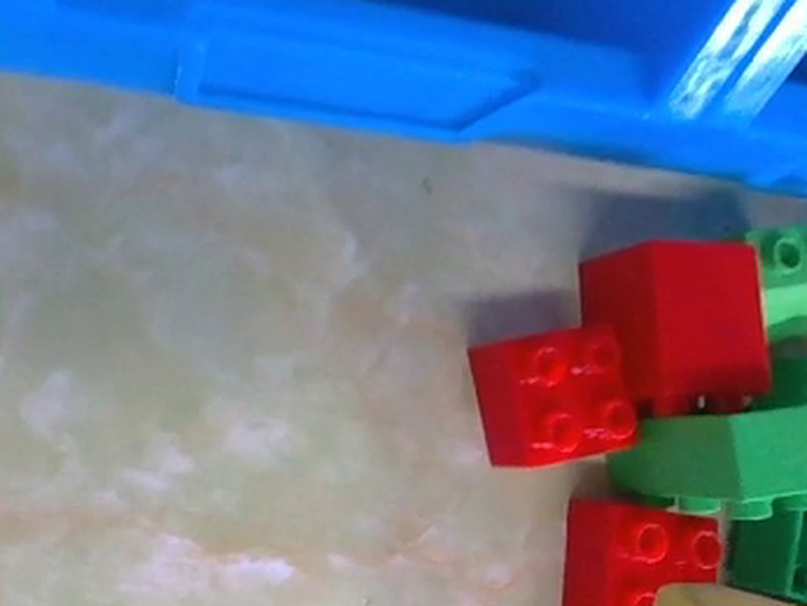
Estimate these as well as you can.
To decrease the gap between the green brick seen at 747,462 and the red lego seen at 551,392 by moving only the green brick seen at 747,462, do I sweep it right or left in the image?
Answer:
Left.
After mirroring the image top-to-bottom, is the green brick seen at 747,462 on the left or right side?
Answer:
Right.
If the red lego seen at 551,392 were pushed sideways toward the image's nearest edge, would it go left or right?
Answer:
Right.
